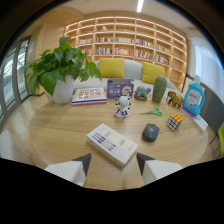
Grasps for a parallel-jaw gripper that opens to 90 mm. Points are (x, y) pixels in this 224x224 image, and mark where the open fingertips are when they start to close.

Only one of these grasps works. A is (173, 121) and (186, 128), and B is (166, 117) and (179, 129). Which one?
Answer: B

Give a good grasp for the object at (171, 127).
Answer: [[168, 117], [180, 128]]

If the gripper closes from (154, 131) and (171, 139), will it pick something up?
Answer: No

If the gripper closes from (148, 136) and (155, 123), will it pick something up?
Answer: No

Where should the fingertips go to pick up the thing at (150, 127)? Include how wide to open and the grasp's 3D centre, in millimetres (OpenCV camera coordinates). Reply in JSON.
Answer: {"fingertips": [[141, 129], [159, 137]], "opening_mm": 76, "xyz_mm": [140, 77, 291]}

